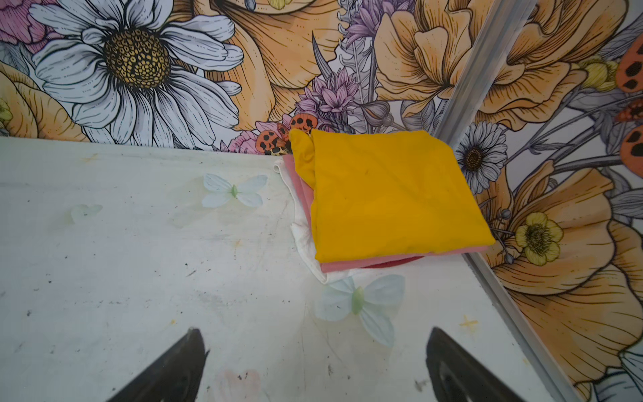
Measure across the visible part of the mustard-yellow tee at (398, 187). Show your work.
Physical span ~ 19.3 cm
Edges: (313, 200), (465, 178)
Span in the image = sqrt((465 - 313)**2 + (200 - 178)**2) = 154 px
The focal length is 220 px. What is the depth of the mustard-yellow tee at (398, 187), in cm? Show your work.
Distance from the camera = focal length * physical span / span in the image = 220 * 19.3 / 154 = 27.6 cm
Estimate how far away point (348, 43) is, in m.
0.369
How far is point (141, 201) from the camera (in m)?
0.321
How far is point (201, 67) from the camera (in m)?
0.378
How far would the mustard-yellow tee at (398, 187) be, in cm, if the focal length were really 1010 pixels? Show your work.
Distance from the camera = focal length * physical span / span in the image = 1010 * 19.3 / 154 = 126.6 cm
